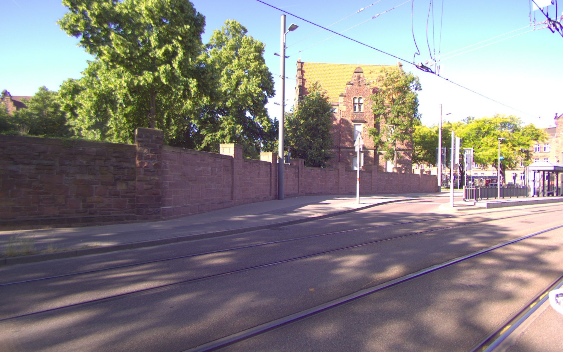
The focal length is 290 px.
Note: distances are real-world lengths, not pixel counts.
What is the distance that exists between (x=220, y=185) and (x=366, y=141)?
35.4 meters

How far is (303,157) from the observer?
87.7 ft

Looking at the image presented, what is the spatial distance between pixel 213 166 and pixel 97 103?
803 cm

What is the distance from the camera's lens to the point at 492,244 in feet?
22.8

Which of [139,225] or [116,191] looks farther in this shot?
[116,191]

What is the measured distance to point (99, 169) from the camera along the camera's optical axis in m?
8.30

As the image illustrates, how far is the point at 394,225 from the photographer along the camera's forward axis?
9550mm

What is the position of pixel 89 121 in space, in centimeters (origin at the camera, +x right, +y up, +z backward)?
(-971, 271, -1441)

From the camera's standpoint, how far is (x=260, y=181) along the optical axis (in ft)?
51.3

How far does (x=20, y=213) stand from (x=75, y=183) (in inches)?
53.2

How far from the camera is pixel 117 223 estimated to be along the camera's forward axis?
826 centimetres

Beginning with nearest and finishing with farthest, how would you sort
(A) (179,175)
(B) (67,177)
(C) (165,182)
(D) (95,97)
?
(B) (67,177), (C) (165,182), (A) (179,175), (D) (95,97)

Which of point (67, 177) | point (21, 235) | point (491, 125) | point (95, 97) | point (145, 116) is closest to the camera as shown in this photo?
point (21, 235)

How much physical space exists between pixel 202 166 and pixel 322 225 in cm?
506

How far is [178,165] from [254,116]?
23.1 meters

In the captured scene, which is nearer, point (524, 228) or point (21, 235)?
point (21, 235)

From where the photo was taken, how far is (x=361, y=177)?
2672 centimetres

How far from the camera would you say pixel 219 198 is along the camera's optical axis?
39.7 feet

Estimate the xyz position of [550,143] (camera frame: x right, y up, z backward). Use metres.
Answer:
(72.01, 9.10, -77.98)

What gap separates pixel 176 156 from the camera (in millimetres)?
9731

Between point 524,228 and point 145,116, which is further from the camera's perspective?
point 145,116

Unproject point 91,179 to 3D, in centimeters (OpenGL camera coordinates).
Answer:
(-542, -3, -815)

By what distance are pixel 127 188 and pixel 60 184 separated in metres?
1.62
